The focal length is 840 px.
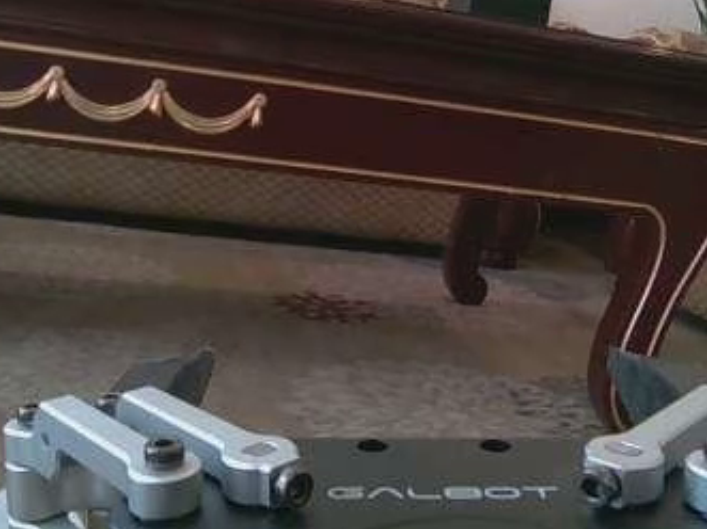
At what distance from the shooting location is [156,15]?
0.888m

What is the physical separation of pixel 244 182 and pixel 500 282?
679 mm

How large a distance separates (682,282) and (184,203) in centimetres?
131.4

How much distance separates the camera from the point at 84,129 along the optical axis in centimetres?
91.0

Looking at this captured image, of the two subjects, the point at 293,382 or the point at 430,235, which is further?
the point at 430,235

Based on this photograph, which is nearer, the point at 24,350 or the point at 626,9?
the point at 24,350

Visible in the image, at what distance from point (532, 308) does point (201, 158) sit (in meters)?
1.080

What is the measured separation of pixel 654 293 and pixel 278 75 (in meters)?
0.559

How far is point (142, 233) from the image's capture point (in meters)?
2.065

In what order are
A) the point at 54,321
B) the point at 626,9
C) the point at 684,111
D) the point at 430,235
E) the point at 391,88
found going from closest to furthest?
1. the point at 391,88
2. the point at 684,111
3. the point at 54,321
4. the point at 430,235
5. the point at 626,9

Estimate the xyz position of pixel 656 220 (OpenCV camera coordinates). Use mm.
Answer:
(391, -57, 1070)

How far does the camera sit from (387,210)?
216.8 centimetres

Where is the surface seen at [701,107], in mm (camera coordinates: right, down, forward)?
(442, -199, 1037)

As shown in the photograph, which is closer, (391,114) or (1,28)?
(1,28)

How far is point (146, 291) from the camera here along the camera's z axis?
1.547 m

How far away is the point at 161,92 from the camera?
91.4 centimetres

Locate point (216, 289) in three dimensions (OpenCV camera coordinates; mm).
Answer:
(-262, 44, 1634)

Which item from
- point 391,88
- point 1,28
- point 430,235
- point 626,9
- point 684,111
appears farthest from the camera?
point 626,9

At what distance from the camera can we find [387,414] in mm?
1103

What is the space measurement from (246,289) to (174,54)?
80.9 cm

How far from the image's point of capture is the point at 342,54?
0.935 m

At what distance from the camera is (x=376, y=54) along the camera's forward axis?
940 millimetres

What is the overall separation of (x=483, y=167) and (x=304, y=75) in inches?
9.57
